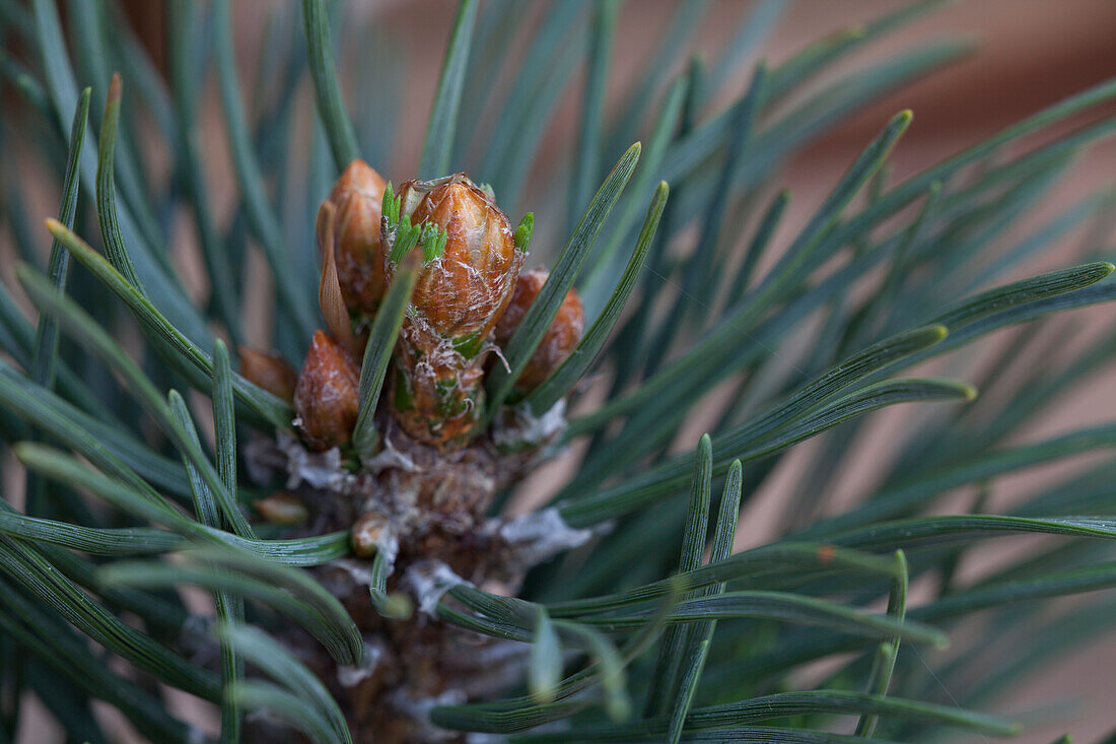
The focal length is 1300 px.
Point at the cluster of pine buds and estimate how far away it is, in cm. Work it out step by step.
Pixel: (435, 311)
Opposite edges: (301, 434), (502, 213)
Apparent size = √((502 − 301)² + (434 − 213)²) = 299 px
Real size ≈ 1.7 cm
Distance from the camera = focal length × real size / apparent size = 1300 × 1.7 / 299 = 7.4 cm
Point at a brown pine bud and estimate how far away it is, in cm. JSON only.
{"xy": [465, 260], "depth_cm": 6.9}
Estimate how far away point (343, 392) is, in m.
0.074
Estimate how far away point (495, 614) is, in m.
0.071
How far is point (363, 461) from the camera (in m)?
0.077
